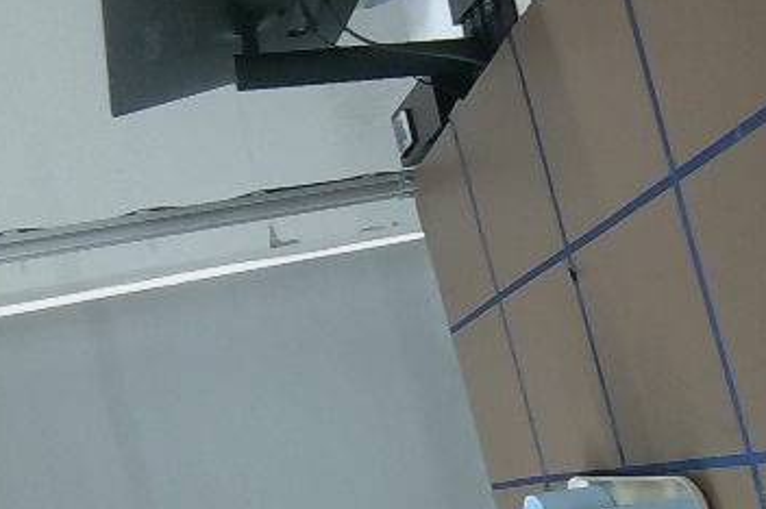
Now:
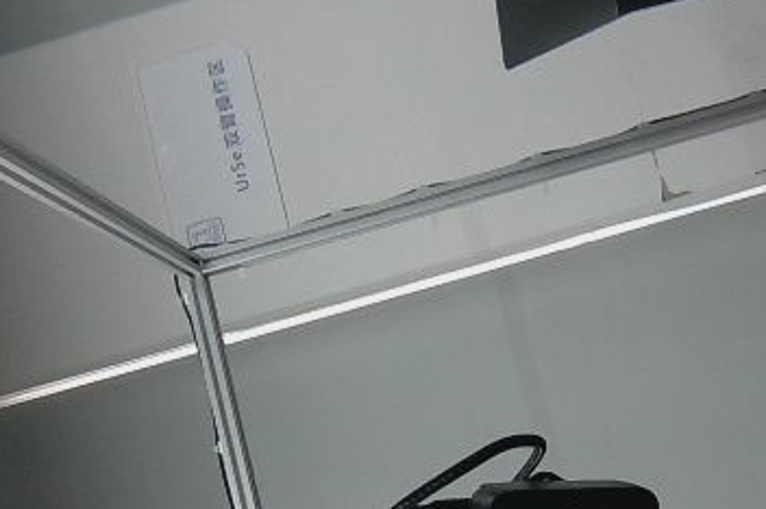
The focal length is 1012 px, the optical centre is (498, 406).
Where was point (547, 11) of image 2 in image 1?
[162, 70]
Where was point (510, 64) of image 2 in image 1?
[117, 112]
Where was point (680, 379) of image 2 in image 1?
[283, 427]
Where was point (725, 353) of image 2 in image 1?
[329, 402]
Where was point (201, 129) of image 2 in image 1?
out of view
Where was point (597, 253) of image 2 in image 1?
[201, 294]
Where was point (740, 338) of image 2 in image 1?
[344, 388]
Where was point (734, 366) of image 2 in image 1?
[337, 415]
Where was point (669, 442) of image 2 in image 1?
[270, 490]
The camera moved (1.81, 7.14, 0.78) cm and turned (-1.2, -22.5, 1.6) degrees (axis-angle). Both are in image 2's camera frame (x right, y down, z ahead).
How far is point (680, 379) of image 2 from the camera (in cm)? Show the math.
Match in image 1: (283, 427)
Lens distortion: small
With the camera's turn undone = (283, 427) rotated by (1.2, 22.5, -1.6) degrees = (686, 406)
Parallax in y = 406 - 379 = 27 px
Pixels from centre = 406 - 406 = 0 px
Depth = (focal length * move down - pixels from centre * move ahead) / parallax = (1012 * 7.14 - 0 * 0.78) / 27 = (7225.68 - 0) / 27 = 7225.68 / 27 = 267.6 cm
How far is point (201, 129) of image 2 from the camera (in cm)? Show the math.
Match in image 1: out of view, so can't triangulate
Depth ≈ 279.5 cm
